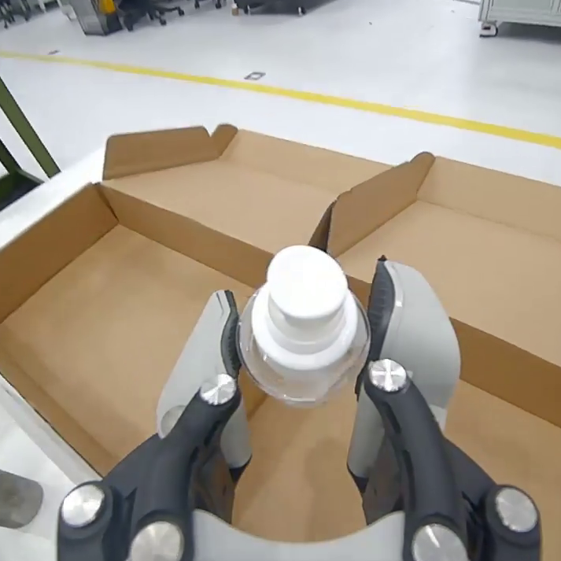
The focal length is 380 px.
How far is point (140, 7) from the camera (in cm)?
379.0
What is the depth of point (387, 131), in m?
1.799
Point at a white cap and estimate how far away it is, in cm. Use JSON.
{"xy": [305, 312], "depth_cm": 8.7}
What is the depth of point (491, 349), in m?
0.267
